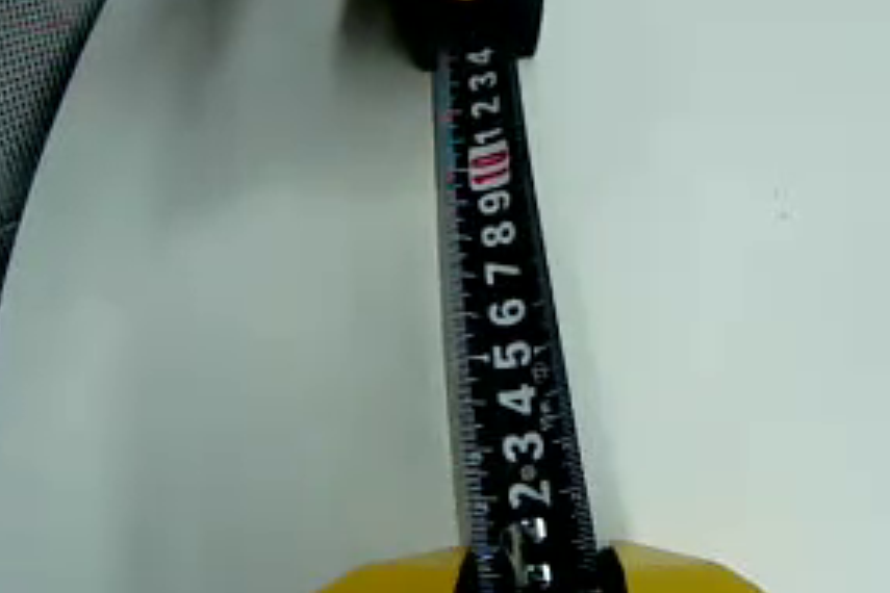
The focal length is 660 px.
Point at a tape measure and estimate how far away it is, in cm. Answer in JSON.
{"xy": [519, 479], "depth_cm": 12.1}
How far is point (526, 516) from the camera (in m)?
0.117
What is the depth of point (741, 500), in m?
0.128
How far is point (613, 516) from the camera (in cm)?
12.9
